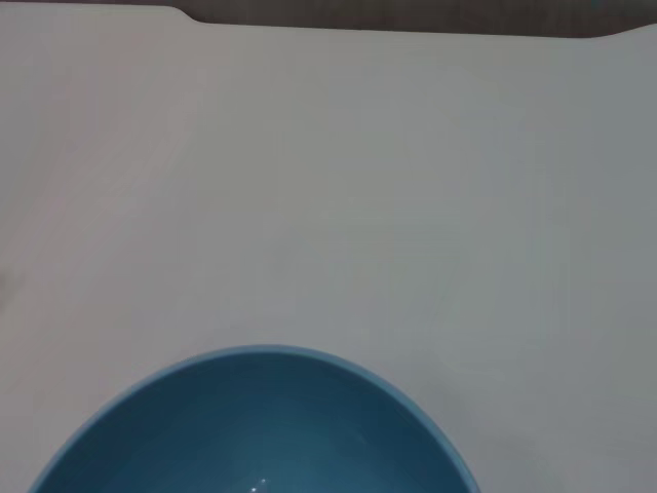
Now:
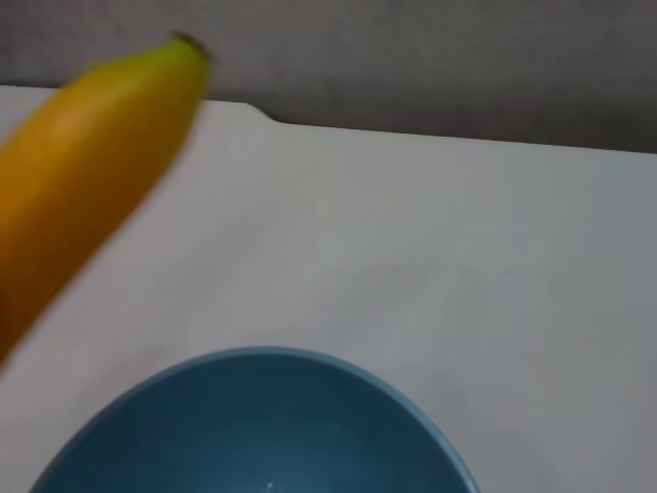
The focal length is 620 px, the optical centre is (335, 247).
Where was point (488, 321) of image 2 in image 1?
[393, 191]
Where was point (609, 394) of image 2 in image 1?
[496, 245]
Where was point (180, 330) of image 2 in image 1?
[99, 212]
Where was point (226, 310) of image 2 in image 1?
[145, 193]
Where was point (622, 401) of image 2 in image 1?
[508, 249]
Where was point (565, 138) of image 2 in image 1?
[482, 31]
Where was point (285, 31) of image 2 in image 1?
out of view
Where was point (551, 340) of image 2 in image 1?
[450, 203]
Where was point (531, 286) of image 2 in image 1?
[436, 159]
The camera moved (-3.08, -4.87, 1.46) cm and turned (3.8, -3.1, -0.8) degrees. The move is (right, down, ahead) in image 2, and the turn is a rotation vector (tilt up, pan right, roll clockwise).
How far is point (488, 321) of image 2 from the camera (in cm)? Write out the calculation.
Same point in image 1: (393, 191)
Lens distortion: small
Corrected for the turn = (393, 191) rotated by (-3.8, 3.1, 0.8) degrees = (427, 233)
Shift in y = 233 - 321 = -88 px
Pixels from centre = 233 - 247 = -14 px
Depth = (focal length * move down - pixels from centre * move ahead) / shift = (620 * (-4.87) - (-14) * 1.46) / (-88) = (-3019.4 - (-20.44)) / (-88) = -2998.96 / (-88) = 34.1 cm
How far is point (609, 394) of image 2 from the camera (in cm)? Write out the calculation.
Same point in image 1: (496, 245)
Lens distortion: small
Corrected for the turn = (496, 245) rotated by (-3.8, 3.1, 0.8) degrees = (532, 289)
Shift in y = 289 - 394 = -105 px
Pixels from centre = 289 - 247 = 42 px
Depth = (focal length * move down - pixels from centre * move ahead) / shift = (620 * (-4.87) - 42 * 1.46) / (-105) = (-3019.4 - 61.32) / (-105) = -3080.72 / (-105) = 29.3 cm
